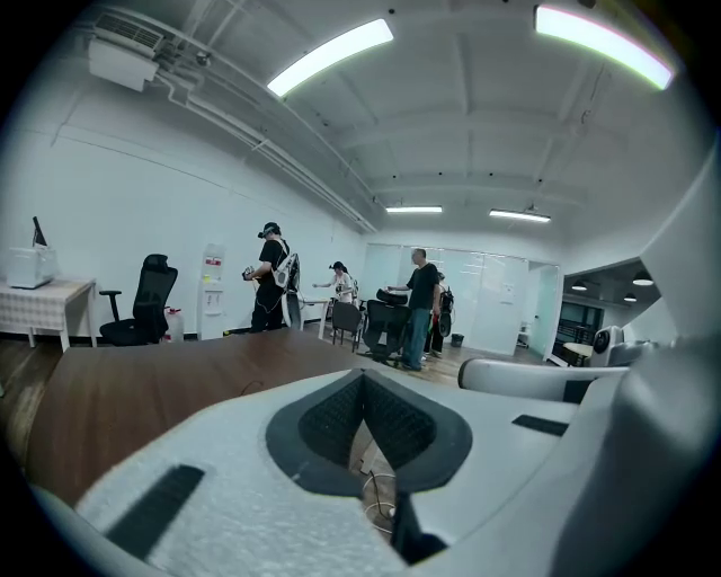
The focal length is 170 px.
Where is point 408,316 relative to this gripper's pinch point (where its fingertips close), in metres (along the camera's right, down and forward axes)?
(0.524, 0.292, 1.743)

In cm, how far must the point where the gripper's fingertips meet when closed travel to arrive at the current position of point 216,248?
255.4

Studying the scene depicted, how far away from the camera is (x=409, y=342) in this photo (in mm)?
2283

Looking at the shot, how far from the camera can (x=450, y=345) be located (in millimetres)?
3723

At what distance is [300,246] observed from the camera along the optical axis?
10.612ft

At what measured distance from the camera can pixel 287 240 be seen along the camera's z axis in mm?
2966

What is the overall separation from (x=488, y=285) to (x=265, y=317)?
4.607 meters

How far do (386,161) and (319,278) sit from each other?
3015mm

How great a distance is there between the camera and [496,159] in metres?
2.247

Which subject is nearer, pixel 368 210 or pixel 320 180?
pixel 320 180

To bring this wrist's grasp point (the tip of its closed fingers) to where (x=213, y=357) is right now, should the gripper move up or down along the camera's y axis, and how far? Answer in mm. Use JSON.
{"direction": "down", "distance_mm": 230}

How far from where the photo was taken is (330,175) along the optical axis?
131.77 inches

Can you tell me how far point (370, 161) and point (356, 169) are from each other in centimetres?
36.9

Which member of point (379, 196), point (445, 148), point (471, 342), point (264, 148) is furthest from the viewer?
point (379, 196)

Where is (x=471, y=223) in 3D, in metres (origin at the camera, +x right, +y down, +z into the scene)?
(2.927, -1.634, 3.916)

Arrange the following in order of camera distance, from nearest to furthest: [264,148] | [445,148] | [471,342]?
[264,148]
[445,148]
[471,342]

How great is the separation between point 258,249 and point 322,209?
1.845 meters

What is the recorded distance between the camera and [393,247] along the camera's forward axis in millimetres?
4771

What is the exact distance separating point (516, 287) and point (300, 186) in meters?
5.398

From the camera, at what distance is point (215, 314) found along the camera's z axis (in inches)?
70.79

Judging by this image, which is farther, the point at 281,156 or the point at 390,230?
the point at 390,230

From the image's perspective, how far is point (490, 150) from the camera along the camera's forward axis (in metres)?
2.112

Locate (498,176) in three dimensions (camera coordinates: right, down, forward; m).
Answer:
(2.875, -2.281, 2.623)

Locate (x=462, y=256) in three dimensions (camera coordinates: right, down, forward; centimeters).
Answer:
(260.0, -74.2, 396.3)

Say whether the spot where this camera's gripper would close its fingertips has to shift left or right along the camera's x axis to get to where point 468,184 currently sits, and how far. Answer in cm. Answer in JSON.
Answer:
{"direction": "right", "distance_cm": 225.4}

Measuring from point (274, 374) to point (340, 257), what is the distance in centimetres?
409.1

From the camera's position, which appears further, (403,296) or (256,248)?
(256,248)
